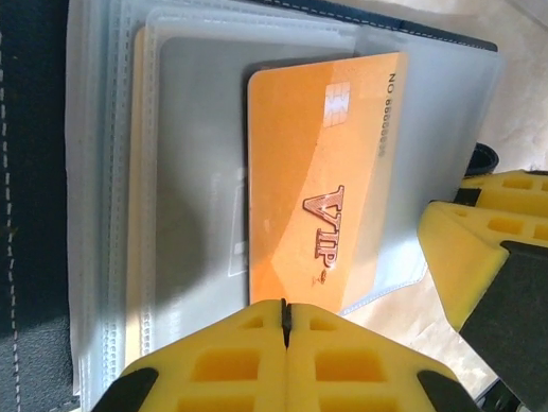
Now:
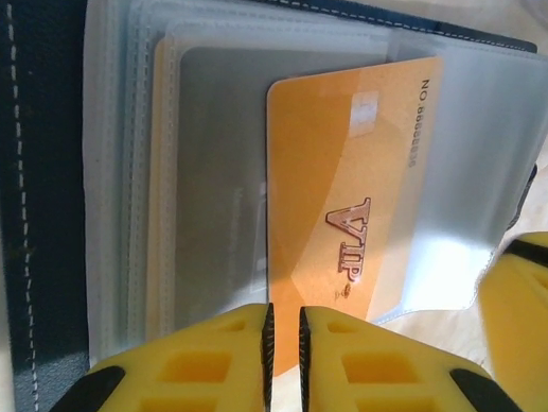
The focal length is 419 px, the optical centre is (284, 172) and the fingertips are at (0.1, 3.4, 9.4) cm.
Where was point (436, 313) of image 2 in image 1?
[411, 288]
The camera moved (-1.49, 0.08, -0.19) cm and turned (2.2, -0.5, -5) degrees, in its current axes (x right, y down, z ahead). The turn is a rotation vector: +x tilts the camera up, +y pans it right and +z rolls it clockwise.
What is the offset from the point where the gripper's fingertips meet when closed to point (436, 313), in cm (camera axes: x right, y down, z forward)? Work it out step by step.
In image 1: (411, 288)
Lens distortion: small
Corrected for the turn = (411, 288) rotated by (-2.2, 0.5, 5) degrees = (405, 317)
Parallax in x = 405 − 436 = -31 px
Pixels from centre = 405 − 284 = 121 px
Depth = (focal length × move right − pixels from centre × move ahead) ÷ parallax = (419 × (-1.49) − 121 × (-0.19)) ÷ (-31) = (-624.31 − (-22.99)) ÷ (-31) = -601.32 ÷ (-31) = 19.4 cm
Right of the camera = (x − centre x) × depth ÷ focal length = (436 − 284) × 19.4 ÷ 419 = 7.0 cm
Down from the camera = (y − centre y) × depth ÷ focal length = (313 − 172) × 19.4 ÷ 419 = 6.5 cm
Offset = (right, down, depth) − fingertips = (7.0, 6.5, 19.4) − (0.1, 3.4, 9.4) = (6.9, 3.1, 10.0) cm
Between the fingers? no
